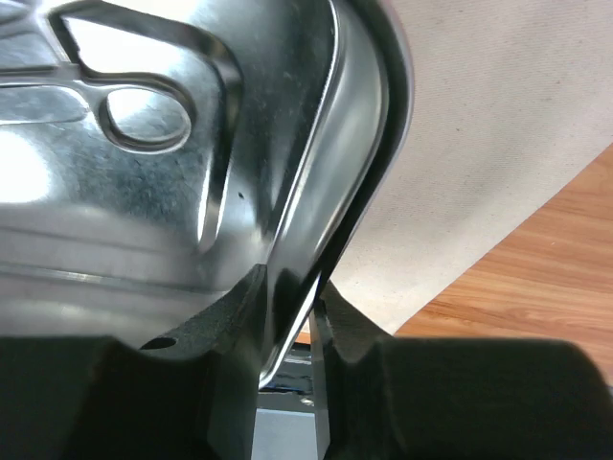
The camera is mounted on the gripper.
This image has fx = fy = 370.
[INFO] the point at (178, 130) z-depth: 4.9 inches
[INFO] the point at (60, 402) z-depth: 1.4 inches
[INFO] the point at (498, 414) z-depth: 1.2 inches
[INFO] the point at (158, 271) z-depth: 6.9 inches
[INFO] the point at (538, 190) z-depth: 5.7 inches
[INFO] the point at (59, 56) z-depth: 4.1 inches
